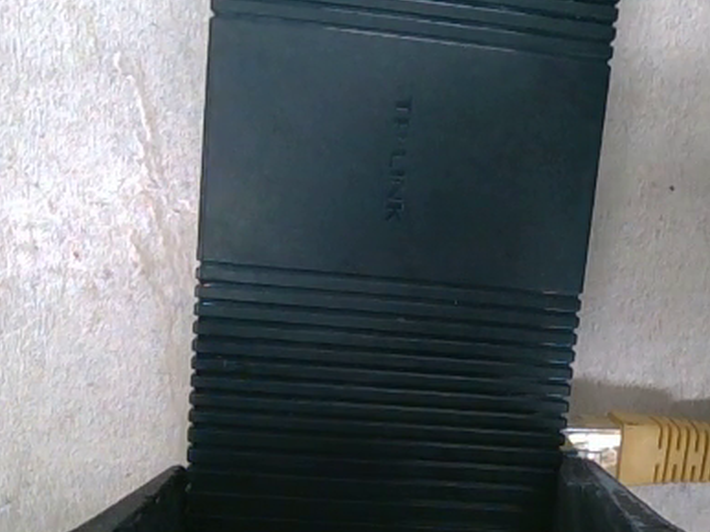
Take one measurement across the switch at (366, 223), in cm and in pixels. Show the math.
Actual span ≈ 6.4 cm
Opposite edges: (198, 215), (589, 235)
Apparent span = √((589 - 198)² + (235 - 215)²) = 392 px
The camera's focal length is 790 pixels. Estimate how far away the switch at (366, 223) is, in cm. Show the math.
Depth = focal length × actual span / apparent span = 790 × 6.4 / 392 = 12.9 cm
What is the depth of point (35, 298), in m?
0.15
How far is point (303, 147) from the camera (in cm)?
12.5
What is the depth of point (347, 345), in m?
0.13
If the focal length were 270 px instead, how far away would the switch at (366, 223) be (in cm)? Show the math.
Depth = focal length × actual span / apparent span = 270 × 6.4 / 392 = 4.4 cm
